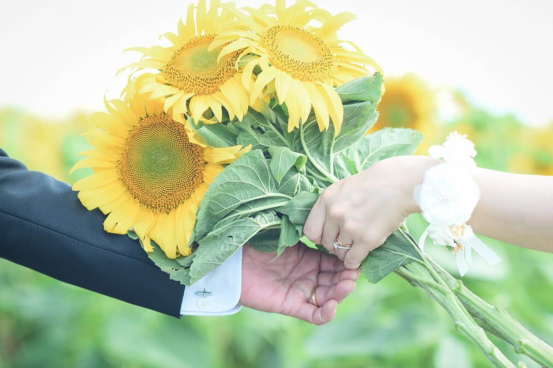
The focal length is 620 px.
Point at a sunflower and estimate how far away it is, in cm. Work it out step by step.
Pixel: (147, 172)
Edges: (106, 102), (189, 253)
Span in the image = sqrt((189 - 106)^2 + (253 - 102)^2) = 172 px
Physical span: about 17.5 cm
Distance = focal length * physical span / span in the image = 620 * 17.5 / 172 = 63.1 cm
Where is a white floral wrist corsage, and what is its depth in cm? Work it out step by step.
Pixel: (451, 201)
Edges: (450, 133), (461, 274)
Span in the image = sqrt((461 - 450)^2 + (274 - 133)^2) = 141 px
Physical span: about 12.5 cm
Distance = focal length * physical span / span in the image = 620 * 12.5 / 141 = 55.0 cm
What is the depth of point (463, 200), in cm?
54.0
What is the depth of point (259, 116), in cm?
61.1
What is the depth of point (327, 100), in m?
0.587
